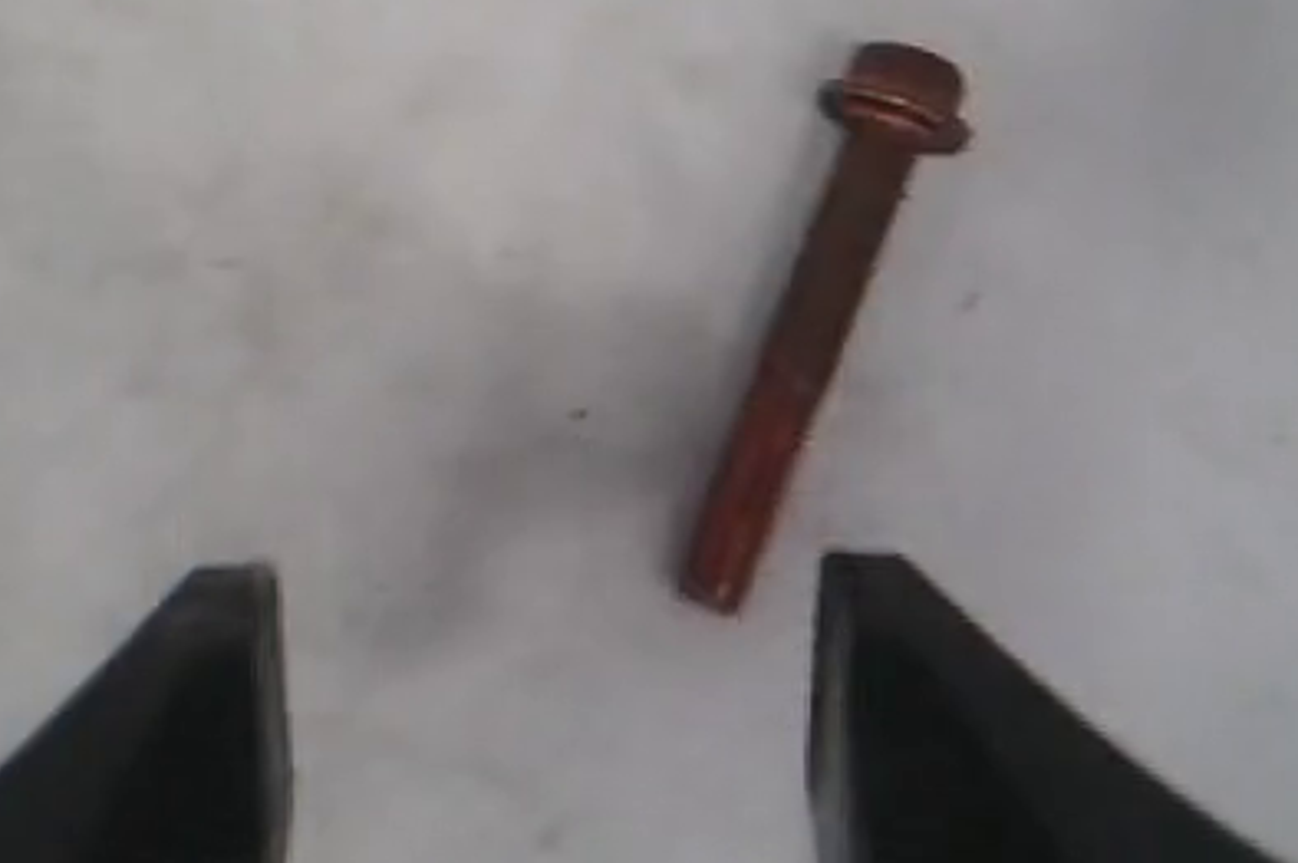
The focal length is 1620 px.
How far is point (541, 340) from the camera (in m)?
0.18
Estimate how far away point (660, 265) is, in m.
0.19
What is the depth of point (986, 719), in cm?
9.0
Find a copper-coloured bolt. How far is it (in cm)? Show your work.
Position in the image: (815, 327)
Endpoints: (688, 532), (926, 51)
Size in pixels = √((926 − 688)² + (532 − 51)²) = 537 px
True size ≈ 6.2 cm
Distance = focal length × true size / size in pixels = 1620 × 6.2 / 537 = 18.7 cm
